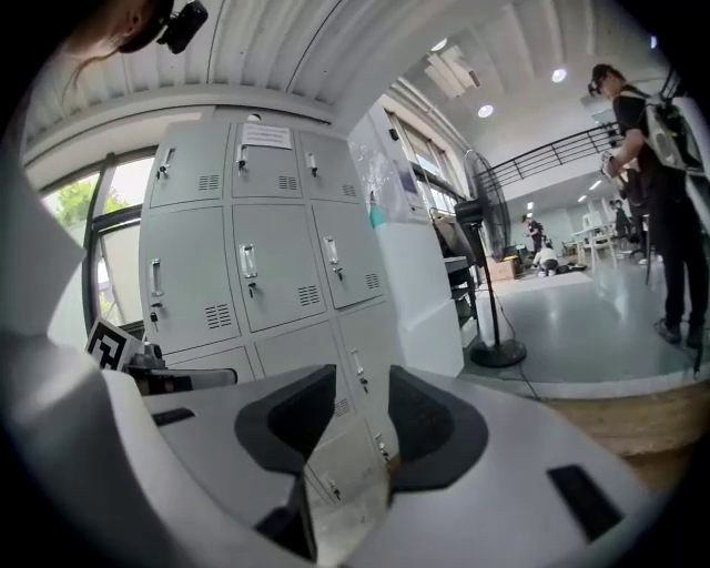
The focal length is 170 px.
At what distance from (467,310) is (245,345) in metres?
1.908

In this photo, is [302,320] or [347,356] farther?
[347,356]

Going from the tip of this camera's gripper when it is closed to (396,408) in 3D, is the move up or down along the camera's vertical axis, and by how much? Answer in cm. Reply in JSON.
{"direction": "down", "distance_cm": 2.6}

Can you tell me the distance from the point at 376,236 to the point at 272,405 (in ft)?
2.652

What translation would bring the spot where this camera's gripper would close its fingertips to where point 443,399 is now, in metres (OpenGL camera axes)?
(0.043, 0.003, 0.046)

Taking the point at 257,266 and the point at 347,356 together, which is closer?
the point at 257,266

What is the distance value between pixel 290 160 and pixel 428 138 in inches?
198.04

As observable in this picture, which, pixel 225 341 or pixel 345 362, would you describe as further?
pixel 345 362

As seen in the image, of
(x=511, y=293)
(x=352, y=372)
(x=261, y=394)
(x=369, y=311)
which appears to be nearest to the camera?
(x=261, y=394)

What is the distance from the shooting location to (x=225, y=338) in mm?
404

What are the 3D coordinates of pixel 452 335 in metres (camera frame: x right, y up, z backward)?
(0.576, -0.319, -0.961)

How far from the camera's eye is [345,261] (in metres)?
0.684

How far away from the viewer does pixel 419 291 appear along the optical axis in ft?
2.759

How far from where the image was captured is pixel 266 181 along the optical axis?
0.526m

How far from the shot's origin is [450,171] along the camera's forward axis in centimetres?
413.8

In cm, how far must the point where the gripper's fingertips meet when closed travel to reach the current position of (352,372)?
58.5

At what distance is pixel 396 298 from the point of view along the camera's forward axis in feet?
2.566

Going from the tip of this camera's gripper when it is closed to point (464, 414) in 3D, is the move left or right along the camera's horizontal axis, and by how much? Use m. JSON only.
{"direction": "right", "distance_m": 0.047}

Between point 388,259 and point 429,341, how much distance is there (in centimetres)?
47.9

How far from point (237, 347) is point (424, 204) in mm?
2326

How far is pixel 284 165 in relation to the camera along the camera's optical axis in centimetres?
57.0

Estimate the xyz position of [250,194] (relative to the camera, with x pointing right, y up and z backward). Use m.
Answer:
(-0.389, 0.319, -0.489)

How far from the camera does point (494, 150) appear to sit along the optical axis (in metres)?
3.103

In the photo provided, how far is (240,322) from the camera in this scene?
1.434 feet

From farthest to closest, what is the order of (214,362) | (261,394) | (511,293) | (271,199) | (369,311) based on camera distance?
(511,293)
(369,311)
(271,199)
(214,362)
(261,394)

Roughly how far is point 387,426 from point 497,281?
388.5cm

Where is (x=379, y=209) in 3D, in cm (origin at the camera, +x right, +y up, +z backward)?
(10.0, 39.2, -82.0)
